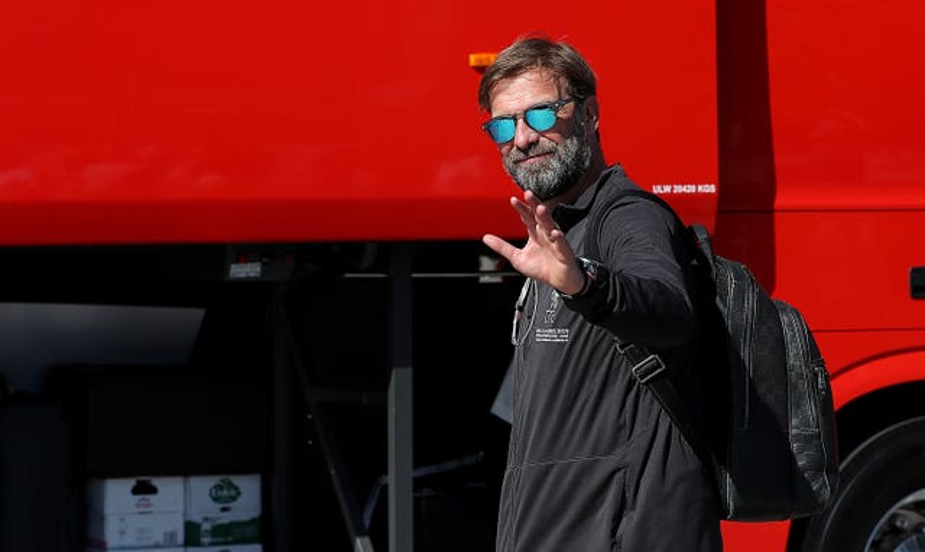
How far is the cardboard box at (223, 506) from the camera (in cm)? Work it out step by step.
Edge pixels: (184, 511), (262, 511)
True span: about 23.2 cm
Apparent span = 262 - 184 = 78 px
Focal length: about 2860 px
Distance from the camera = focal length * true span / apparent span = 2860 * 23.2 / 78 = 850.7 cm
